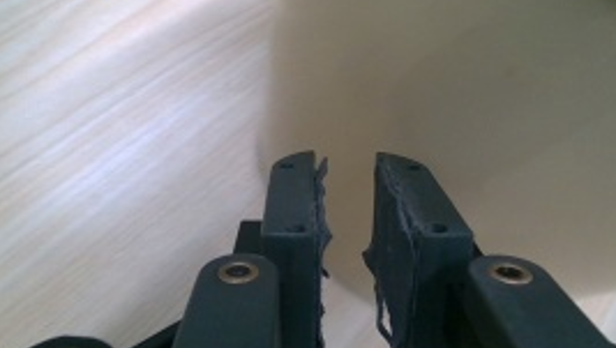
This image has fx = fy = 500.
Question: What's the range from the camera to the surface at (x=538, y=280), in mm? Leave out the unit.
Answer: 70

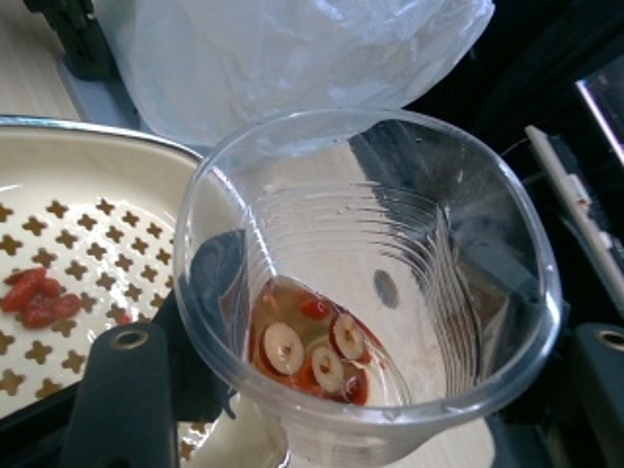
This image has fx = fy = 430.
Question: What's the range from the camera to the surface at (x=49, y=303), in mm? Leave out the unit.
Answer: 137

